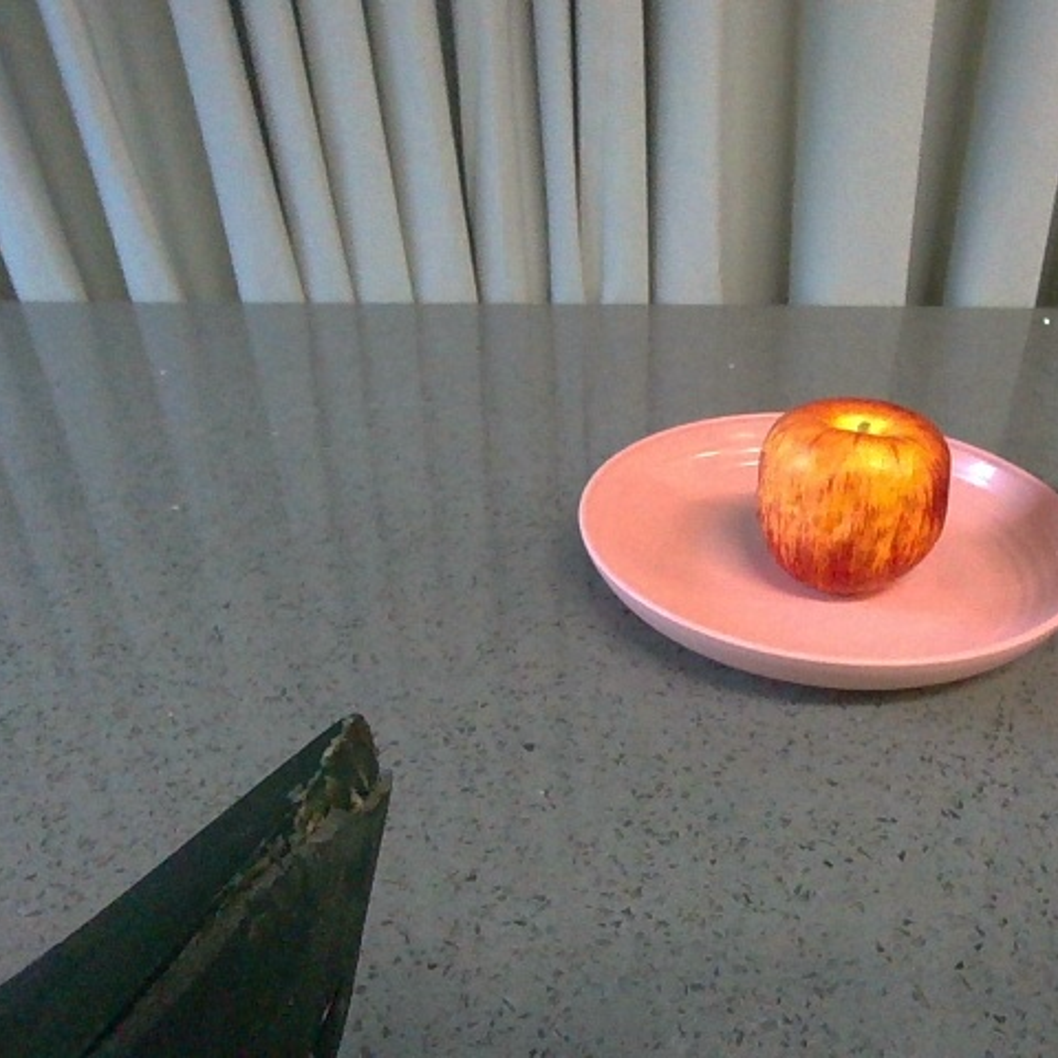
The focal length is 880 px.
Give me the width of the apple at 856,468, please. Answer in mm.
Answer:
~66 mm
